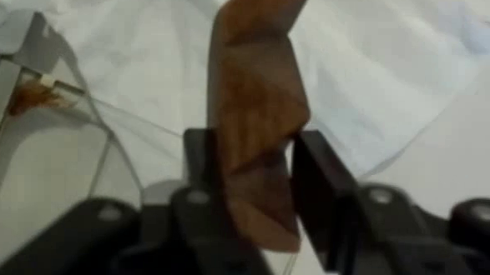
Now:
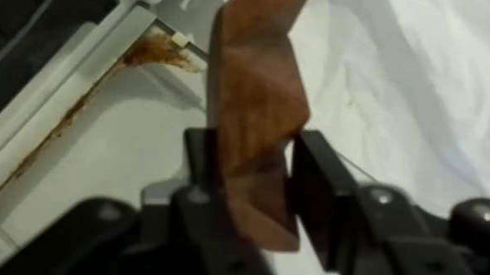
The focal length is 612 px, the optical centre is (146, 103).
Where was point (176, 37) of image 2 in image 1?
[44, 79]
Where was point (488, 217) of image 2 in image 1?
on the gripper
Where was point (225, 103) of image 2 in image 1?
moved
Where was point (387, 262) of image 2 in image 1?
on the gripper
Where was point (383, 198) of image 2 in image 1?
on the gripper
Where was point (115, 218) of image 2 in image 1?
on the gripper
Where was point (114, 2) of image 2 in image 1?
out of view
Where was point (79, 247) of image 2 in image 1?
on the gripper
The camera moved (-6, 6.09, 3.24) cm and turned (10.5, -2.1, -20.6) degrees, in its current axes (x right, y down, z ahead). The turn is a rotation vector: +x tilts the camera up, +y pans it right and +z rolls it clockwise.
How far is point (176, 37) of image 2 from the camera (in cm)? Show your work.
Same point in image 1: (44, 79)
Lens distortion: small
Without the rotation = (44, 79) rotated by (-10.5, 2.1, 20.6) degrees = (61, 159)
Parallax in y = 159 - 37 = 122 px
Pixels from centre = 159 - 103 = 56 px
Depth = (focal length · move down - pixels from centre · move ahead) / parallax = (612 · 6.09 - 56 · 3.24) / 122 = (3727.08 - 181.44) / 122 = 3545.64 / 122 = 29.1 cm
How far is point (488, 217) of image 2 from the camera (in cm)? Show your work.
Same point in image 1: it moves with the camera, so can't triangulate
Estimated depth ≈ 11.8 cm
